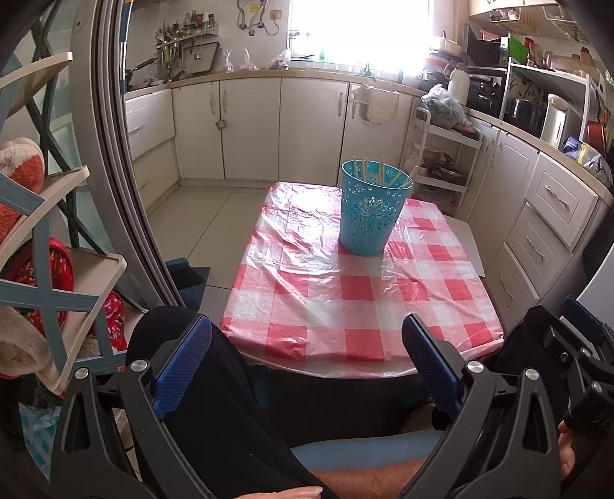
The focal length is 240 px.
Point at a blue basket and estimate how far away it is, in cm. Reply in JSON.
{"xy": [372, 207], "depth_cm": 38.3}
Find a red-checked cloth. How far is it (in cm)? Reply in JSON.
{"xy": [310, 307], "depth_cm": 35.8}
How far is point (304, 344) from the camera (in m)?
0.305
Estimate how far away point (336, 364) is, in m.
0.291
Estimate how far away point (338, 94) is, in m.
1.075
